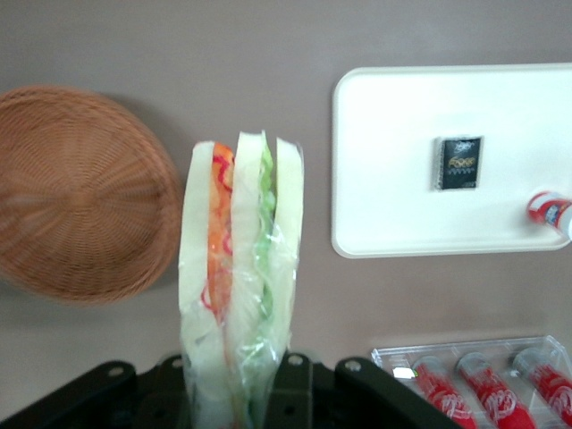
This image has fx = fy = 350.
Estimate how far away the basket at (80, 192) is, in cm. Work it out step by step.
Real size: about 28.5 cm
Edges: (91, 92), (91, 302)
Apparent size = 302 - 92 = 210 px
Depth = focal length * real size / apparent size = 350 * 28.5 / 210 = 47.5 cm
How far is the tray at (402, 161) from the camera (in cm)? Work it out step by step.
Real size: about 27.1 cm
Edges: (449, 67), (454, 253)
Apparent size = sqrt((454 - 449)^2 + (253 - 67)^2) = 186 px
Depth = focal length * real size / apparent size = 350 * 27.1 / 186 = 51.0 cm
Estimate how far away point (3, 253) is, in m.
0.479
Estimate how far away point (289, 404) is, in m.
0.087
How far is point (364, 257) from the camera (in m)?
0.540
